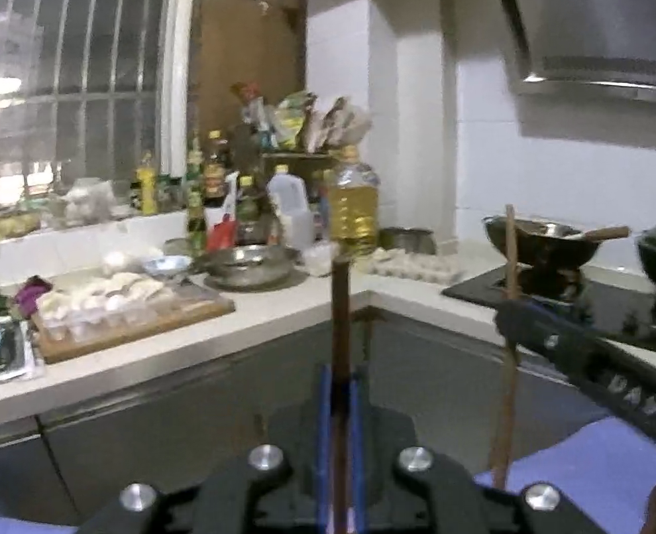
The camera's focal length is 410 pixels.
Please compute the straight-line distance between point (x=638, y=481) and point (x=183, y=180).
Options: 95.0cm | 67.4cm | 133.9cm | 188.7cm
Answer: 133.9cm
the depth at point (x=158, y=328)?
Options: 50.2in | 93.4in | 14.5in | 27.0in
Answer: 27.0in
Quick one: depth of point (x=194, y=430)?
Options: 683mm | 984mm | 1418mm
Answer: 683mm
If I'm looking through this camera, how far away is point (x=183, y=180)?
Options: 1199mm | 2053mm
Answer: 1199mm
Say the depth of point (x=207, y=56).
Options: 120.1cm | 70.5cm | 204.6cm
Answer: 120.1cm
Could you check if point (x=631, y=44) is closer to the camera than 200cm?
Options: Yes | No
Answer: Yes
